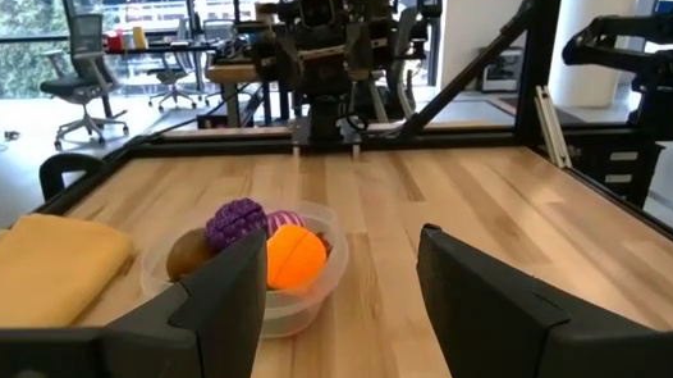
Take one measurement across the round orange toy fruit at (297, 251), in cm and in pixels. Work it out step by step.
Physical size ≈ 4.6 cm
Endpoints: (297, 226), (297, 286)
Size in the image = 286 - 226 = 60 px
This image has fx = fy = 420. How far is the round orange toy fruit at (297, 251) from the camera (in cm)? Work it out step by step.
Depth = focal length · physical size / size in the image = 420 · 4.6 / 60 = 32.2 cm
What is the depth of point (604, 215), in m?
0.494
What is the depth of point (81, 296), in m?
0.364
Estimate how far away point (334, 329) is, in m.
0.336
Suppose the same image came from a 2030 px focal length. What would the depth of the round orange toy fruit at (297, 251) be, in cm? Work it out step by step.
Depth = focal length · physical size / size in the image = 2030 · 4.6 / 60 = 155.6 cm
